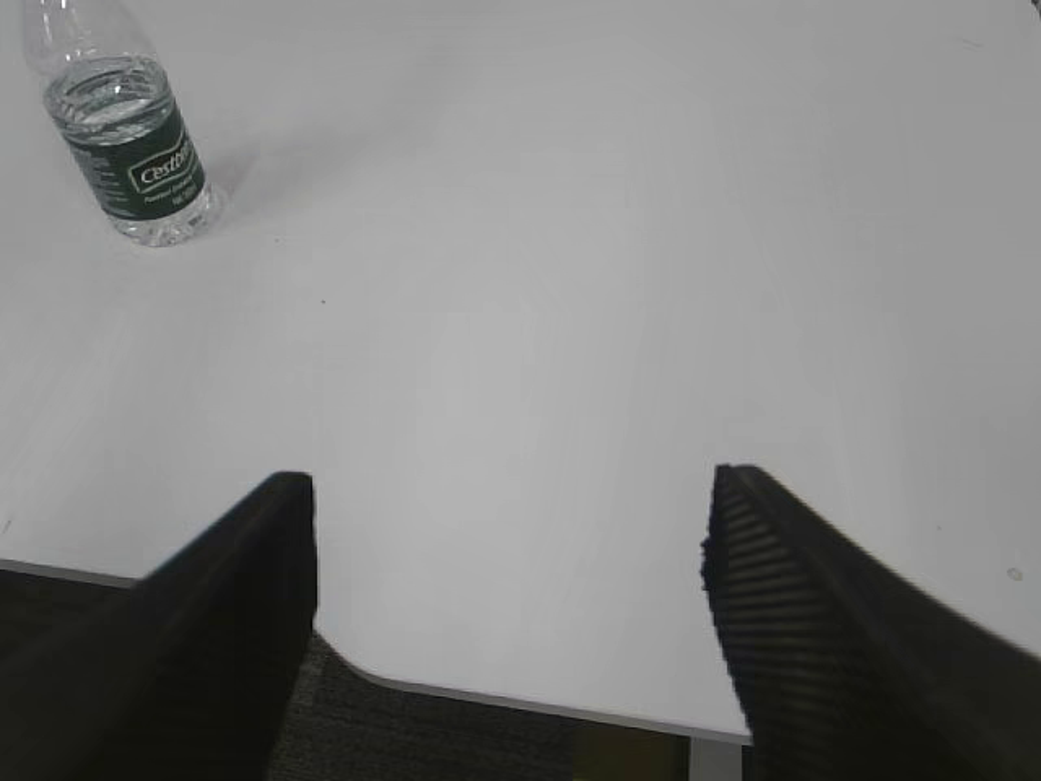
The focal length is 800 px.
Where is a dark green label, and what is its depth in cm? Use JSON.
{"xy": [147, 178], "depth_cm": 42.3}
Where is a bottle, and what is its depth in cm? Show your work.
Pixel: (109, 104)
Opposite edges: (65, 139), (170, 87)
Span in the image = √((170 - 65)² + (139 - 87)²) = 117 px
True span ≈ 5.7 cm
Depth = focal length × true span / span in the image = 800 × 5.7 / 117 = 39.0 cm
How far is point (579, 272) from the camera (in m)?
0.462
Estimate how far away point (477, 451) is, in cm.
38.8
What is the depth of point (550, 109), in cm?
55.2
